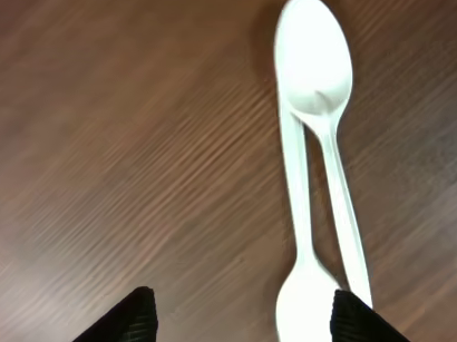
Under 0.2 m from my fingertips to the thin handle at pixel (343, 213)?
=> yes
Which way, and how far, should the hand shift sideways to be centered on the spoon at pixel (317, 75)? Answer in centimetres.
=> right by 3.6 cm
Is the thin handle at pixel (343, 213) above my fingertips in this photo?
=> yes
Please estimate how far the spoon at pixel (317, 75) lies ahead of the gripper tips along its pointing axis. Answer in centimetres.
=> 11.1 cm
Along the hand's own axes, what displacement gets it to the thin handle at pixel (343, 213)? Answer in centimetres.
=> right by 5.3 cm / down by 2.8 cm / forward by 9.4 cm
